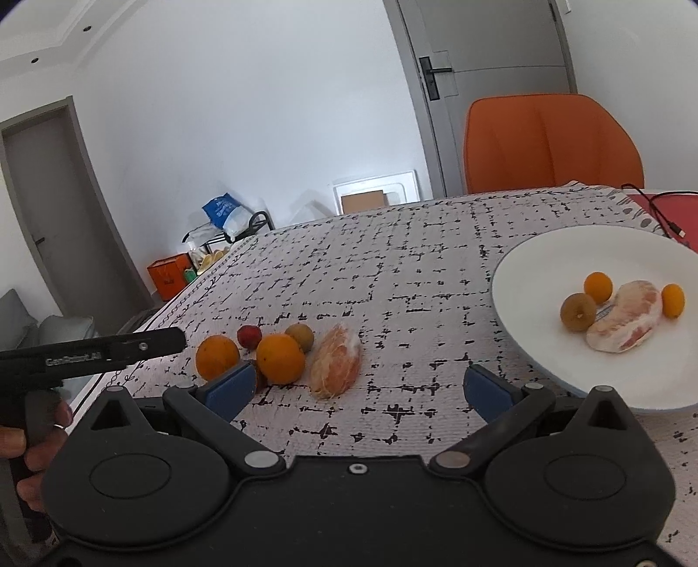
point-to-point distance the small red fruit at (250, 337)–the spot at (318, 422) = 11.9 centimeters
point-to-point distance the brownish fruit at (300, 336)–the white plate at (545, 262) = 21.3 centimeters
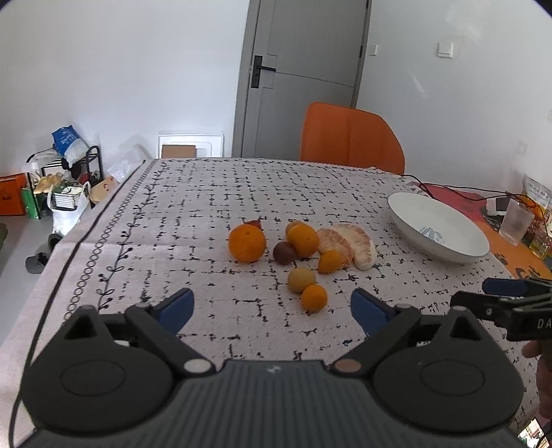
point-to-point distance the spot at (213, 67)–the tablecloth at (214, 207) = 150.6 centimeters
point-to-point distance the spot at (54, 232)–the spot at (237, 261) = 173.1 centimeters
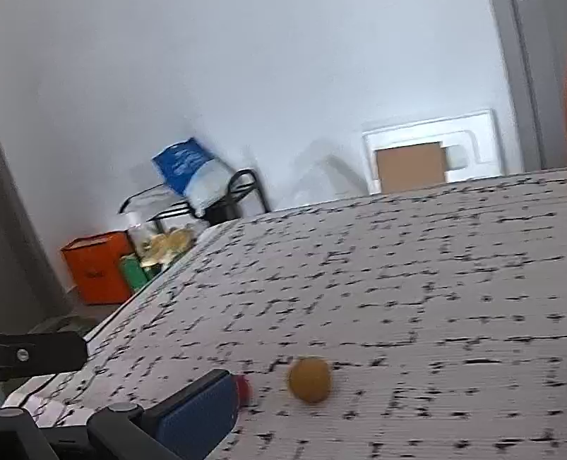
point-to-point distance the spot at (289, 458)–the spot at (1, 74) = 292.8 centimeters
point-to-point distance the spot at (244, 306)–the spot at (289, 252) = 9.8 centimeters
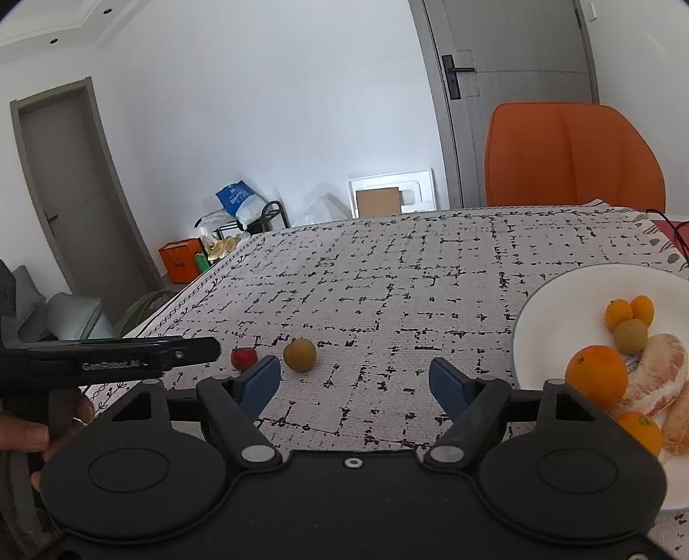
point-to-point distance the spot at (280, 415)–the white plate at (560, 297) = 22.3 centimeters
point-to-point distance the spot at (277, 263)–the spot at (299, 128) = 148.4 centimeters
